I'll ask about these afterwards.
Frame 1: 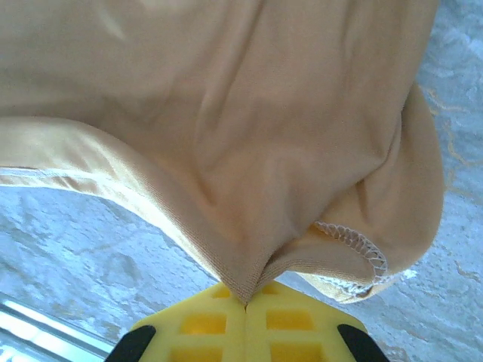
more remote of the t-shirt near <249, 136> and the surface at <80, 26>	The surface at <80, 26>
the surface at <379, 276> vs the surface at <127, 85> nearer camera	The surface at <379, 276>
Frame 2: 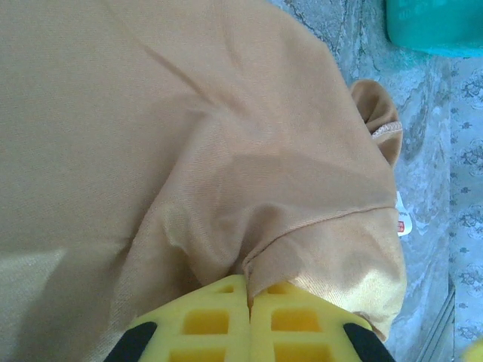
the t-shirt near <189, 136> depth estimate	12.1 centimetres
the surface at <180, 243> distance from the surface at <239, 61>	8.5 centimetres
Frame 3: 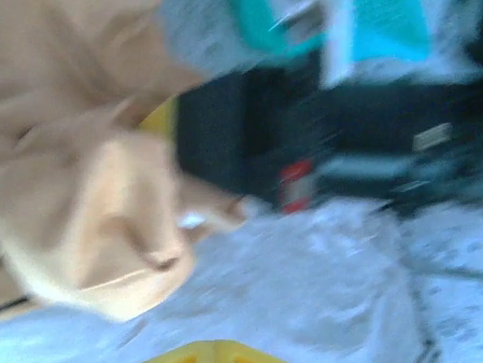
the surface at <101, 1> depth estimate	28.6 centimetres
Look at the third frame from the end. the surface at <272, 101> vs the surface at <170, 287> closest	The surface at <272, 101>
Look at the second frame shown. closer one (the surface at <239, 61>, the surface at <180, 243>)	The surface at <180, 243>
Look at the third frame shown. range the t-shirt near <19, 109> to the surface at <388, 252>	49.3 centimetres
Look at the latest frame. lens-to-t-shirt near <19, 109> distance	22.0 centimetres
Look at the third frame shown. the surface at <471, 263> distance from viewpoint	60.6 centimetres
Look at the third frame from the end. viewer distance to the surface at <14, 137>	19.6 centimetres
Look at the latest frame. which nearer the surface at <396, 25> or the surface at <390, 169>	The surface at <390, 169>
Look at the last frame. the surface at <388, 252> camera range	57.5 centimetres
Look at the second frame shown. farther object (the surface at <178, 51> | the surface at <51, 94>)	The surface at <178, 51>
